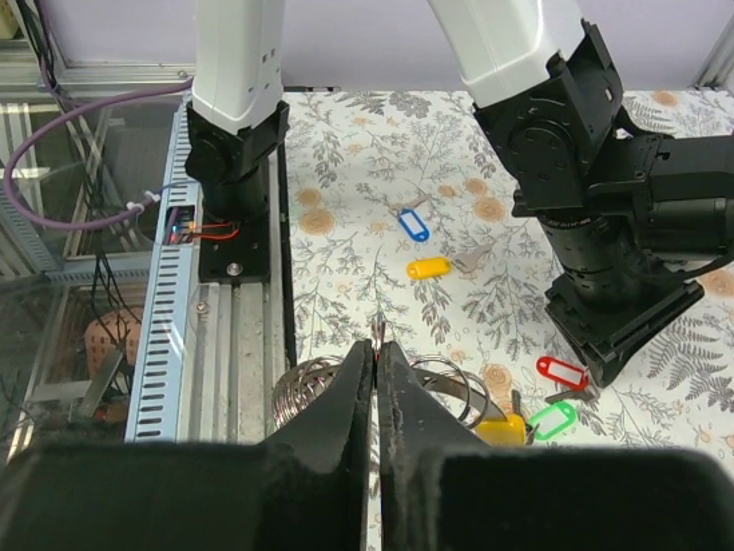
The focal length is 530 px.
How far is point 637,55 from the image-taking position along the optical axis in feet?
2.724

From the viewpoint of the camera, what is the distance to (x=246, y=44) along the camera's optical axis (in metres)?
0.387

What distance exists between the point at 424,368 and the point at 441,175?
0.881 ft

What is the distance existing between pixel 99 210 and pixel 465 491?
623 mm

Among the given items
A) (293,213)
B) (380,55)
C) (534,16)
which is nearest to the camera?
(534,16)

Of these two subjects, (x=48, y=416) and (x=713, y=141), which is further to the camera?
(x=48, y=416)

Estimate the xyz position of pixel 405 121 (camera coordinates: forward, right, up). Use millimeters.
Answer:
(707, 53, 208)

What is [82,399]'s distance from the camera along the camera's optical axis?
0.440m

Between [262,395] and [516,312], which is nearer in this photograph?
[262,395]

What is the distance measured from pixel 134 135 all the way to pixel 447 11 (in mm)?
518

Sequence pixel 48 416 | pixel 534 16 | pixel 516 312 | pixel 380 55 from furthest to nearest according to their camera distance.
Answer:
1. pixel 380 55
2. pixel 516 312
3. pixel 48 416
4. pixel 534 16

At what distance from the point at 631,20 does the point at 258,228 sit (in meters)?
0.655

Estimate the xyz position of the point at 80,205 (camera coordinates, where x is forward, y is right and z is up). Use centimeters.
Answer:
(57.6, -31.1, 7.6)

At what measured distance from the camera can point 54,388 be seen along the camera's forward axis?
0.444 m

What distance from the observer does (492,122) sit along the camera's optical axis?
304 mm

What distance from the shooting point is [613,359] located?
41.5 centimetres

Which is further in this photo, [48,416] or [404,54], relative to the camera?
[404,54]

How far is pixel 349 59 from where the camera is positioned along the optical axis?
0.783 m

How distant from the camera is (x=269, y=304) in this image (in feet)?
1.682

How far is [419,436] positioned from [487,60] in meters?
0.253

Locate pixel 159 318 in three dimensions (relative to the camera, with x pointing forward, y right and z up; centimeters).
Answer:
(49.0, -19.2, -4.1)

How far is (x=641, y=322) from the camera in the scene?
1.253ft

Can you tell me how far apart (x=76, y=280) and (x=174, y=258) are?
9.3 cm
